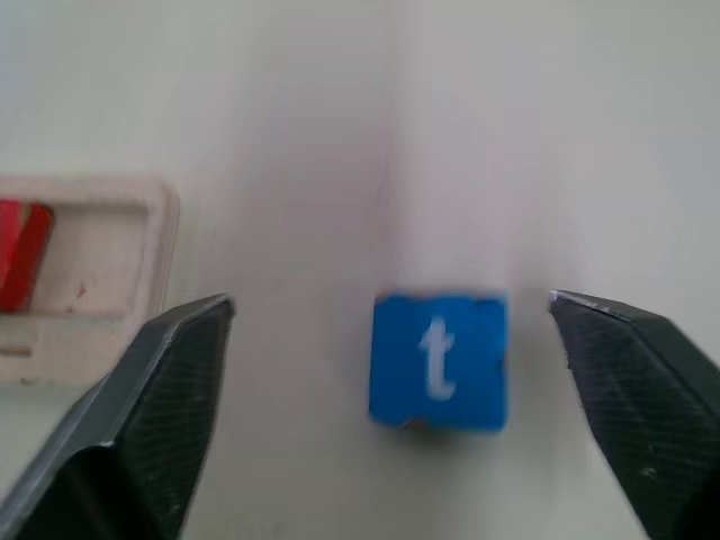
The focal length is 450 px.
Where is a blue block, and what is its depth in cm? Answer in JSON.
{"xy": [437, 360], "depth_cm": 9.8}
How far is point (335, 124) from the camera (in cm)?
12.8
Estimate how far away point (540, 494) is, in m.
0.095
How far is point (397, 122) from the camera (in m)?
0.126
